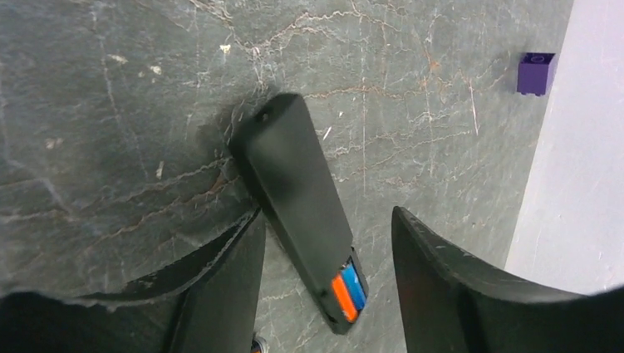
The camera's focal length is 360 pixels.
Operator: Along the viewing direction, how far away is the spot at [198, 45]?
A: 0.175 metres
B: 0.120 metres
C: 0.376 metres
D: 0.256 metres
Robot: B
Operator: what's the real distance the spot at [393, 329] to the spot at [198, 45]
A: 0.133 metres
B: 1.154 metres
C: 0.561 metres
D: 0.273 metres
Robot: D
Operator: camera to the spot at [96, 129] distance pls
A: 0.157 metres
B: 0.104 metres
Robot: B
Operator: Looking at this photo, is the spot at [393, 329] farther from the camera than the spot at [370, 237]?
A: Yes
B: No
Robot: A
Operator: At what distance from the camera does the spot at [264, 215] appear?
A: 0.151 metres
B: 0.213 metres
Robot: A
Operator: What is the direct line distance between the spot at [96, 129] and the spot at [370, 237]?
A: 0.172 metres
B: 0.094 metres
C: 0.318 metres
D: 0.051 metres
Robot: A
Operator: I need to know which of the spot at [426, 77] and the spot at [312, 175] is farther from the camera.
A: the spot at [312, 175]
B: the spot at [426, 77]
Robot: B
